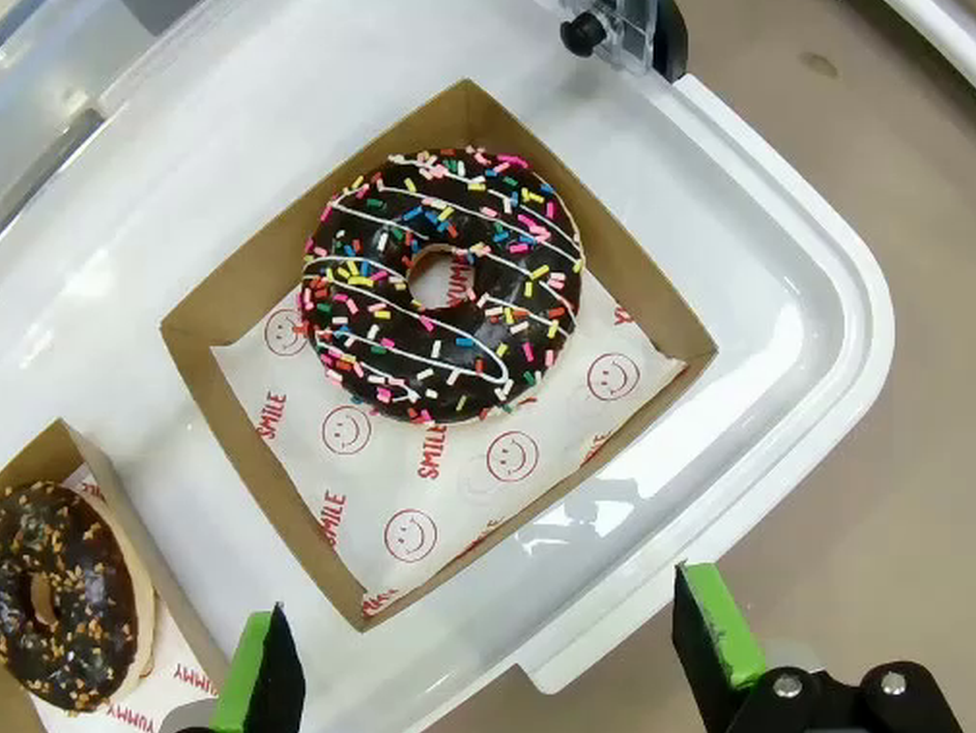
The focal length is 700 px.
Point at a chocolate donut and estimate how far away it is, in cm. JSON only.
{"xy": [449, 364], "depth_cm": 20.7}
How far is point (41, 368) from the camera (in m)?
0.273
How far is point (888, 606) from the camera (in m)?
0.216
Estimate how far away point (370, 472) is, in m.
0.232
